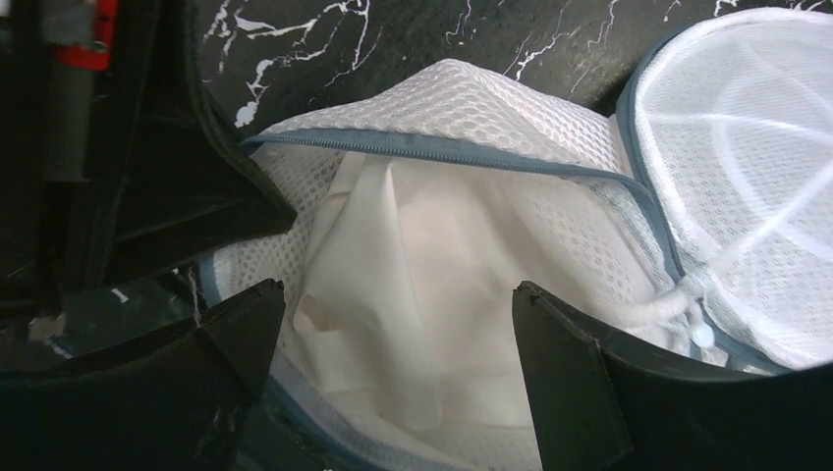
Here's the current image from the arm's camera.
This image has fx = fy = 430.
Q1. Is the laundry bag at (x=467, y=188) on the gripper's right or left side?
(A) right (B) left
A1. (A) right

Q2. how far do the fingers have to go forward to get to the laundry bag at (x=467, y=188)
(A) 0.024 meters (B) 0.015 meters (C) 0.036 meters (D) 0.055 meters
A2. (C) 0.036 meters

